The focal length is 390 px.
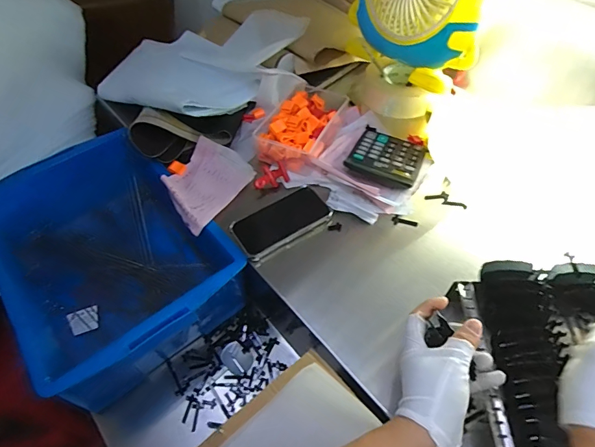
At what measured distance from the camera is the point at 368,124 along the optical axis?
749 millimetres

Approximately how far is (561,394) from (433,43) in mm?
520

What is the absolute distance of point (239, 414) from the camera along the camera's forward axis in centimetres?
45.6

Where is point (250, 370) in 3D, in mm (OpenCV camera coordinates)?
(-76, 231, 618)

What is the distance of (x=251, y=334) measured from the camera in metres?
0.651

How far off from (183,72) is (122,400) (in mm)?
620

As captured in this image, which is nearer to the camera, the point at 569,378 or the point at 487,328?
the point at 569,378

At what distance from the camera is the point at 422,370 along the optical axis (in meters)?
0.369

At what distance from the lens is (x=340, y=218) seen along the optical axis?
2.044 ft

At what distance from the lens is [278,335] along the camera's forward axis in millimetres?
653

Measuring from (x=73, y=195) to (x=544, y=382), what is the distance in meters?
0.795

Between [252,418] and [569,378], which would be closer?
[569,378]

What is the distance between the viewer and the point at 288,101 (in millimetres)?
730

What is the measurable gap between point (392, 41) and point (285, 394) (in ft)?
1.961

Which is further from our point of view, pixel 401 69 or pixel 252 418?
pixel 401 69

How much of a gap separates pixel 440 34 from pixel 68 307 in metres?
0.753

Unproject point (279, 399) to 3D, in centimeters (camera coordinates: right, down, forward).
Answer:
(-2.1, 20.4, 45.6)

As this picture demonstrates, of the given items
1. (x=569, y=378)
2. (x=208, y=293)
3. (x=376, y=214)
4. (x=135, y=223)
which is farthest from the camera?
(x=135, y=223)

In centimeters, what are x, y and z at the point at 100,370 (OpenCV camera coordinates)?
(-24.1, 17.9, 47.1)

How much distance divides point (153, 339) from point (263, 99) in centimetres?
46.8

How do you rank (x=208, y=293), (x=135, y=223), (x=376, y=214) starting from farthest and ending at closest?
1. (x=135, y=223)
2. (x=376, y=214)
3. (x=208, y=293)

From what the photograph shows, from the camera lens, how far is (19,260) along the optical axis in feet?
2.346

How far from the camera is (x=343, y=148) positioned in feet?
2.331
